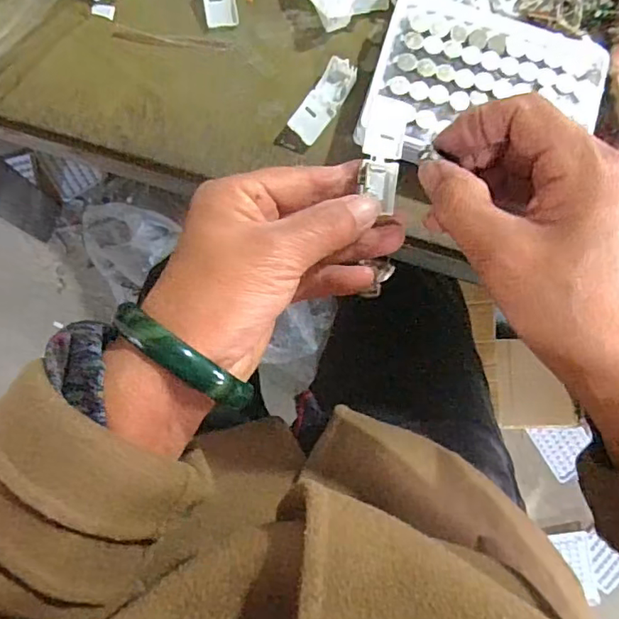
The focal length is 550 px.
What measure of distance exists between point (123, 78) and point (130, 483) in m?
0.237

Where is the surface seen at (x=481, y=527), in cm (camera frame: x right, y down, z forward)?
(11.1, 14.0, 35.1)

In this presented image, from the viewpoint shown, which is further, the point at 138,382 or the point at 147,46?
the point at 147,46

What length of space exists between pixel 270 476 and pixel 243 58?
0.255 m

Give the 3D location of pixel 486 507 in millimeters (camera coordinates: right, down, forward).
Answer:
(122, 136, 376)

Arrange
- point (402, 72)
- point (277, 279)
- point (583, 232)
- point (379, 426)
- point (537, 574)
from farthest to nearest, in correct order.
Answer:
1. point (379, 426)
2. point (537, 574)
3. point (402, 72)
4. point (277, 279)
5. point (583, 232)

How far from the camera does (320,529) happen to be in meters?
0.187

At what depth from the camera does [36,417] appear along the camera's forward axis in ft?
0.693

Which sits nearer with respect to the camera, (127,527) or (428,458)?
(127,527)

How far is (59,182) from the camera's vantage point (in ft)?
3.310

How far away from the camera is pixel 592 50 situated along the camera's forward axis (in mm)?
321

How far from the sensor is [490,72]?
1.025 feet

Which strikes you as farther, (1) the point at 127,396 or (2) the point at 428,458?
(2) the point at 428,458

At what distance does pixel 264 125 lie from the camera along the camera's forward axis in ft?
1.089

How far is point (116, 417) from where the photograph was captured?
217mm

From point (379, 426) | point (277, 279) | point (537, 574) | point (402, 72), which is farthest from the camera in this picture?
point (379, 426)

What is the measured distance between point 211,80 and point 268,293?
17.4cm

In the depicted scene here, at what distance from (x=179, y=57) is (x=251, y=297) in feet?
0.626

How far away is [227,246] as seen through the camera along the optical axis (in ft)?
0.741

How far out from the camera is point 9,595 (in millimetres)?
211

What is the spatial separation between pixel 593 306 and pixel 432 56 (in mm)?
182

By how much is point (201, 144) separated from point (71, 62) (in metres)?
0.091

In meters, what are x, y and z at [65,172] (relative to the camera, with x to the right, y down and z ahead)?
(-0.450, -0.252, 1.008)
